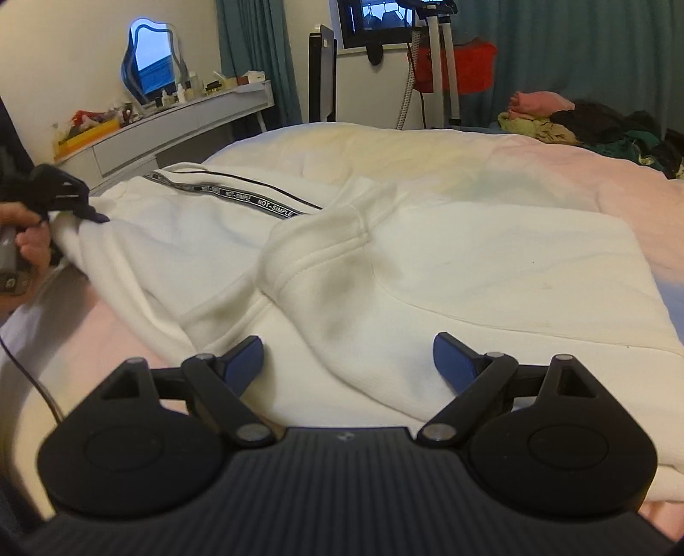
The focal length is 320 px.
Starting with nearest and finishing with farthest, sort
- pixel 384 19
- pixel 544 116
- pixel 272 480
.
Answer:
pixel 272 480, pixel 544 116, pixel 384 19

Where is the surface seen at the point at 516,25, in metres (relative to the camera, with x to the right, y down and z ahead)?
(0.741, -1.081, 0.929)

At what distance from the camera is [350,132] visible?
0.52 metres

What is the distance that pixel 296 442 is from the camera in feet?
0.18

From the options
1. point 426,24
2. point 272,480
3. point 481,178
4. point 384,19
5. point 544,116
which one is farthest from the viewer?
point 384,19

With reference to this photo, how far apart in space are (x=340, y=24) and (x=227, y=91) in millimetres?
769

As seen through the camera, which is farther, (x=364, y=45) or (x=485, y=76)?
(x=364, y=45)

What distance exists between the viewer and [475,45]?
0.85m

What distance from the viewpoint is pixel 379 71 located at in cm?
146.2

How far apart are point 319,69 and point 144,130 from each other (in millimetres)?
714

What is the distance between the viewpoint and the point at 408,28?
4.182 ft

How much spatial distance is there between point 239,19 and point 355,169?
2009 millimetres

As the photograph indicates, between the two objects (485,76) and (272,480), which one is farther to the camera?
(485,76)

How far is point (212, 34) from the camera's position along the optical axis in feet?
5.24

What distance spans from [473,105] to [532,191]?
1.21 meters

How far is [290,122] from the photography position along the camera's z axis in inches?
70.47

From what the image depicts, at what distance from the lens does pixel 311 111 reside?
0.93m

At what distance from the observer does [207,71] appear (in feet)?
5.53

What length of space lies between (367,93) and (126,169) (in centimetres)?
128.7

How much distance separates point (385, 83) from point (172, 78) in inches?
50.91

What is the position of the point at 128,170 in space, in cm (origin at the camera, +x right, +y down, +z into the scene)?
(-82.7, -37.6, 93.6)

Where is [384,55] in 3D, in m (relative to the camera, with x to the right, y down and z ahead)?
(0.190, -1.139, 1.394)

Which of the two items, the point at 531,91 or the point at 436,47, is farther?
the point at 531,91
